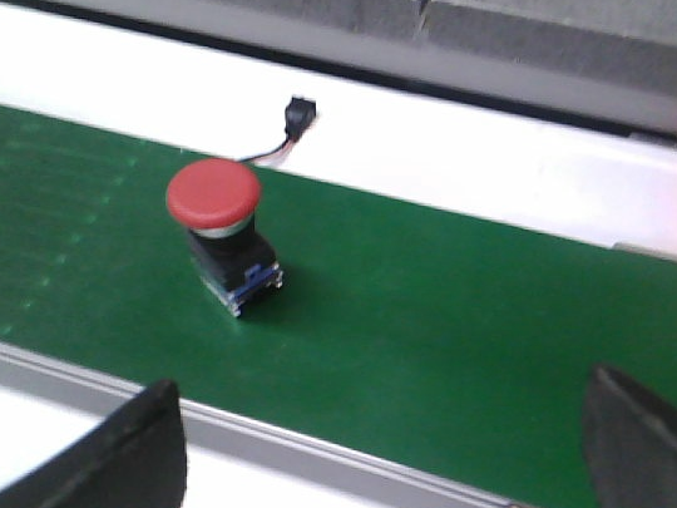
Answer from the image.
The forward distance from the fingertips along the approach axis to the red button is 153 mm.
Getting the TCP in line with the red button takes 72 mm to the left and 4 mm up.
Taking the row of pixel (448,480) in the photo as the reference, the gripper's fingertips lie above it.
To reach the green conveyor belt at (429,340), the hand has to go right.
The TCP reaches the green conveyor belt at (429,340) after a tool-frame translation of 21 mm to the right, 75 mm down and 169 mm forward.
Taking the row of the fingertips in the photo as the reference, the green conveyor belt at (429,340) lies above it.
